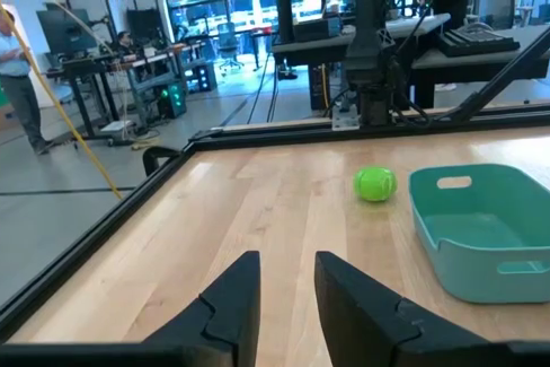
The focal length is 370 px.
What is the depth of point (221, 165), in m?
0.655
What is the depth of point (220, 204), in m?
0.512
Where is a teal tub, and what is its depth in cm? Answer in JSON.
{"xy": [507, 238], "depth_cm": 34.3}
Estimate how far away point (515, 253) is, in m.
0.245
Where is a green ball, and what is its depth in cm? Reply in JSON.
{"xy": [374, 180], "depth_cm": 43.7}
